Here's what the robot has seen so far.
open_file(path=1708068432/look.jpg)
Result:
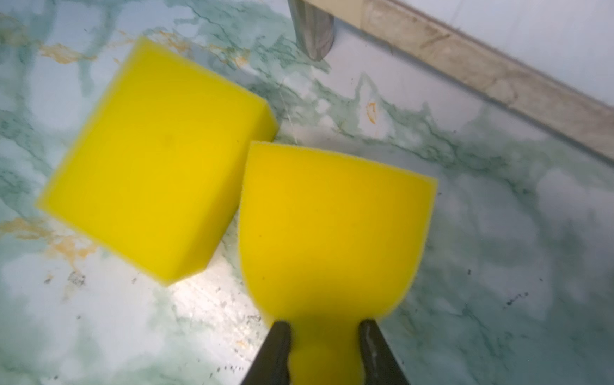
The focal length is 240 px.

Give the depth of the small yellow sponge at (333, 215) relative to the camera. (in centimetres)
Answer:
8.6 cm
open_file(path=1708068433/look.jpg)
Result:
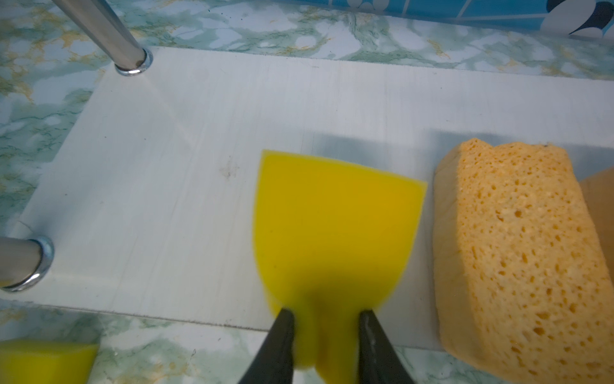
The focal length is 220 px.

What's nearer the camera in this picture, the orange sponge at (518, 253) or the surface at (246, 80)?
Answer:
the orange sponge at (518, 253)
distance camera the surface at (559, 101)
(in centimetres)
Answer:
17.8 cm
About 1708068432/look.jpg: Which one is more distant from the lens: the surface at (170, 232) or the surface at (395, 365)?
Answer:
the surface at (170, 232)
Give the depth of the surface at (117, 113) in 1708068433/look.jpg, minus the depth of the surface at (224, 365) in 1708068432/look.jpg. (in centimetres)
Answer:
4.5 cm
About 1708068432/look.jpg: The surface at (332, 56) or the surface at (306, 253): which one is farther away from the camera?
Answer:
the surface at (332, 56)
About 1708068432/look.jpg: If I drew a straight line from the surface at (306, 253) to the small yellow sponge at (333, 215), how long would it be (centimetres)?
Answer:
1.6 cm
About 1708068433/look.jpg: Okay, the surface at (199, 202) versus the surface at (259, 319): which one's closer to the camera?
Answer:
the surface at (259, 319)
